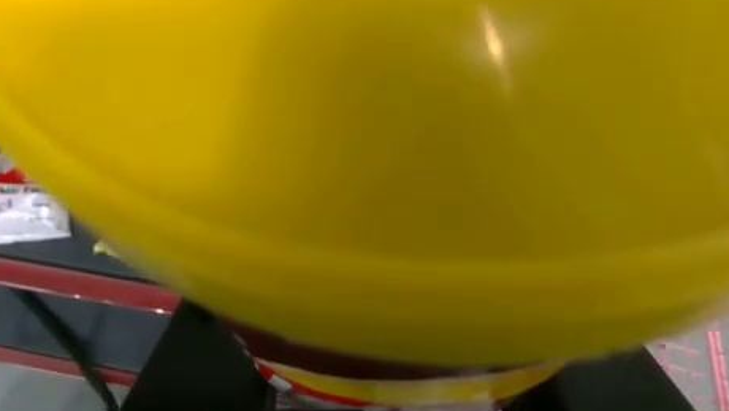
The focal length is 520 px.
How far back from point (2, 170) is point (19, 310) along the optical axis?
13.9 inches.
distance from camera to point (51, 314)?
40.4 inches.
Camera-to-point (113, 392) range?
39.4 inches.
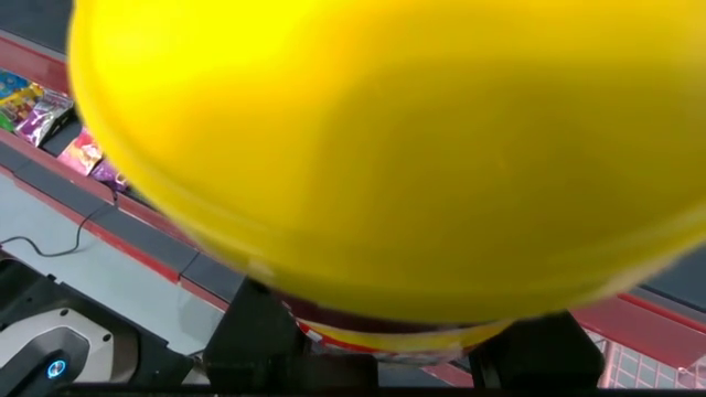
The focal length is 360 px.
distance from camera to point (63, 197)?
50.4 inches.
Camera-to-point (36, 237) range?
52.8 inches.
